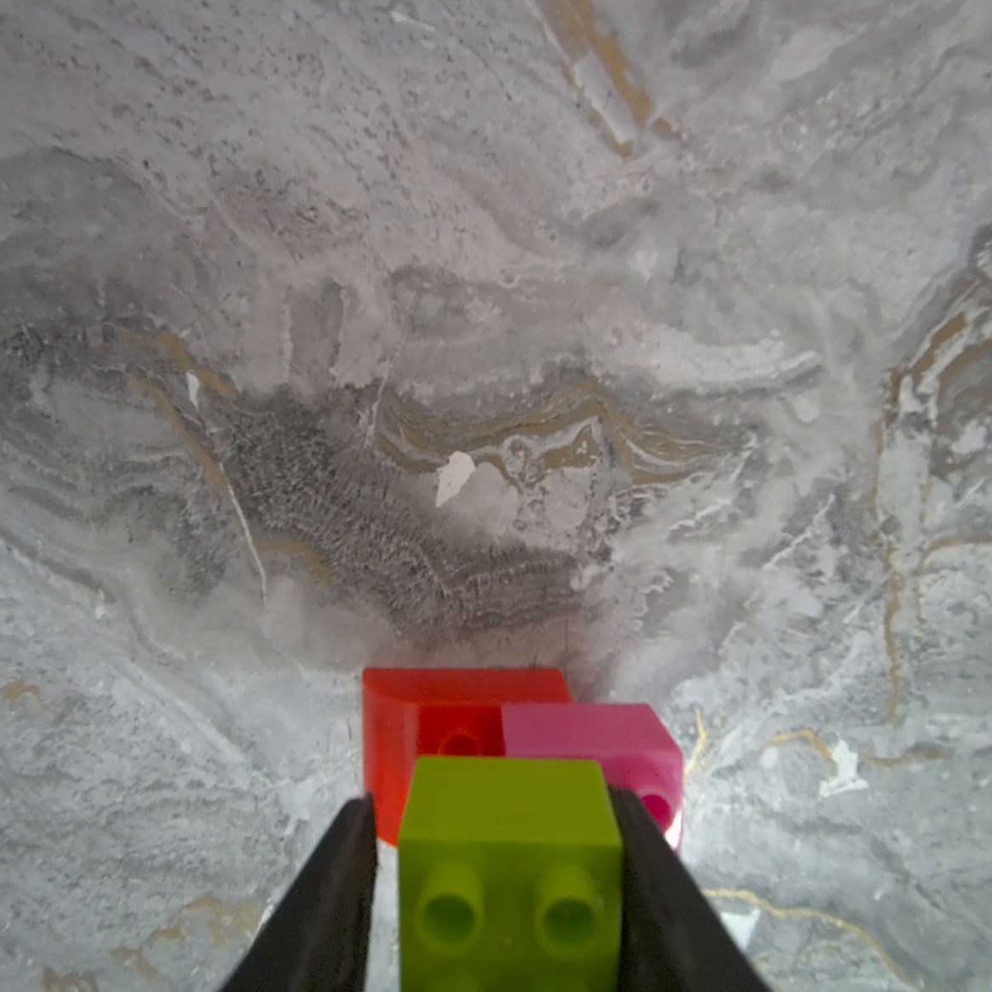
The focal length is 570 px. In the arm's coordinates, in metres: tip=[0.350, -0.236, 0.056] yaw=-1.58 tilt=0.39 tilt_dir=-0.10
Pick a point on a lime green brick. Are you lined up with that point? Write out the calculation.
Lime green brick: pixel (511, 838)
Going straight down, the gripper lands at: (488, 819)
Error right in the image ~ 0.002 m
Error up in the image ~ 0.012 m (measured in the arm's xy plane; from this camera angle, the point appears below the landing spot)
Image right, in the arm's axes = (cos(yaw), sin(yaw)) = (cos(-1.58), sin(-1.58)) = (-0.009, -1.000)
Image up, in the arm's axes = (-sin(yaw), cos(yaw)) = (1.000, -0.009)
Move = error right * image right + error up * image up = 0.002 * (-0.009, -1.000) + 0.012 * (1.000, -0.009) = (0.012, -0.002) m
Goal = tip + move = (0.350, -0.236) + (0.012, -0.002) = (0.362, -0.238) m
Length of the move = sqrt(0.012**2 + (-0.002)**2) = 0.012 m
Lined up (within 0.02 m)? 0.012 < 0.02, so yes
